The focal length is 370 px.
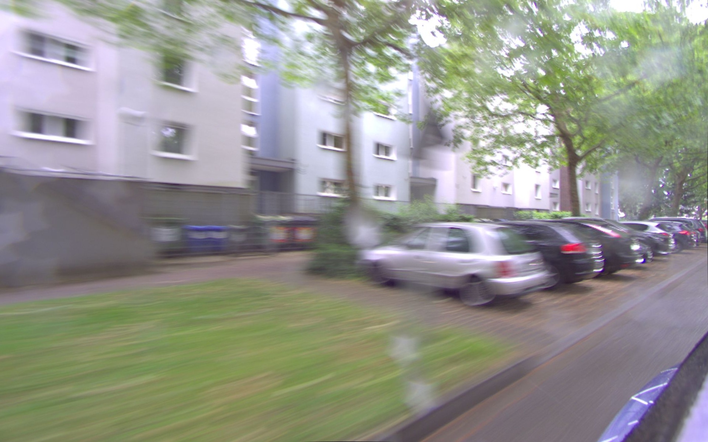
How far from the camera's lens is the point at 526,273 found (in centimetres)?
603

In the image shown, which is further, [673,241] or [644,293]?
[673,241]

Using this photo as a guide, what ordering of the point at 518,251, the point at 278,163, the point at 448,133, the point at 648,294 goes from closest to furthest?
the point at 448,133
the point at 518,251
the point at 648,294
the point at 278,163

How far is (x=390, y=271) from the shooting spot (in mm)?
7652

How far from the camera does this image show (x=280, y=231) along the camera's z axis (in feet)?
49.0

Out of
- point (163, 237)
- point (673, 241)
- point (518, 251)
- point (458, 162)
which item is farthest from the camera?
point (458, 162)

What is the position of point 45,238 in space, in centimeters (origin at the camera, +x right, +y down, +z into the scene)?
(-657, 44, 792)

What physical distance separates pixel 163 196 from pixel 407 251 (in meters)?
9.75

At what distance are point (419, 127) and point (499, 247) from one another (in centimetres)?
325

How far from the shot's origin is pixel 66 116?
13861mm

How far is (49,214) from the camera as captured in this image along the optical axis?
7961 millimetres

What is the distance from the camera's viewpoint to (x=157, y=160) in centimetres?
1429

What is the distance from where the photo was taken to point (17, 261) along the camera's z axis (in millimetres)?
7624

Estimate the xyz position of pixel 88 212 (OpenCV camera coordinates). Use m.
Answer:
(-6.00, -0.09, 8.43)

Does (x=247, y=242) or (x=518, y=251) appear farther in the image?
(x=247, y=242)

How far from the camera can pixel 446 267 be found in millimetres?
6639

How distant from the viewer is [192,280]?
803cm

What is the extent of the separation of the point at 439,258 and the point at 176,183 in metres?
12.1

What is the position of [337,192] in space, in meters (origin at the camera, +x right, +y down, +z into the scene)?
(-0.30, -0.57, 9.06)

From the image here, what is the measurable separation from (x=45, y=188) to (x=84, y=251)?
152 centimetres

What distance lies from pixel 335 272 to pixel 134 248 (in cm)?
505

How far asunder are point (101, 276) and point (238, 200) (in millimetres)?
6736

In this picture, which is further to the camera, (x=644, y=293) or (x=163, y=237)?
(x=163, y=237)
